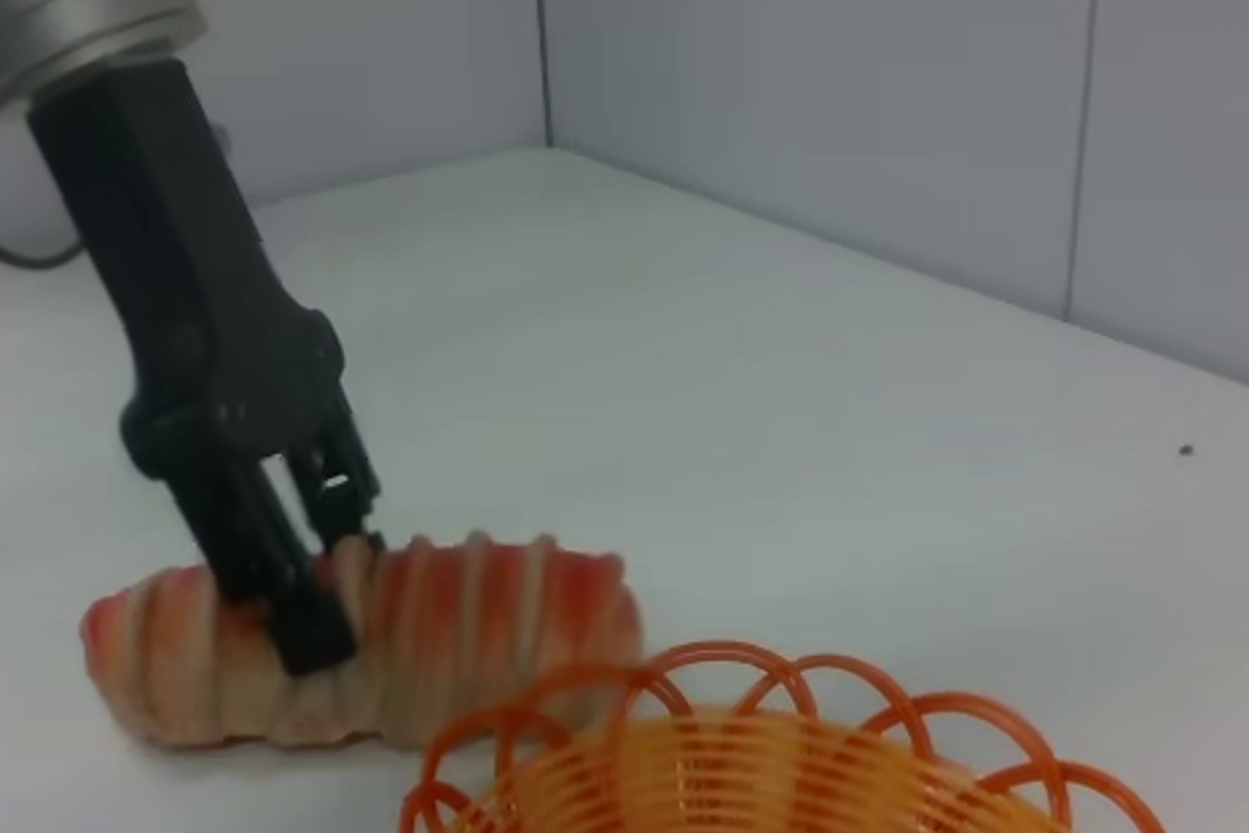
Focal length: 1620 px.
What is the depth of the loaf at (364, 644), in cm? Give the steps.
Real span ~ 14.3 cm
Edges: (87, 656), (640, 634)
Span in pixels = sqrt((640 - 87)**2 + (656 - 634)**2) = 553 px
Distance = focal length * real span / span in pixels = 1620 * 14.3 / 553 = 41.9 cm
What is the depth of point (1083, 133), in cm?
61.7
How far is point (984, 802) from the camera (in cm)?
33.4
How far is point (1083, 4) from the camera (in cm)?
60.2
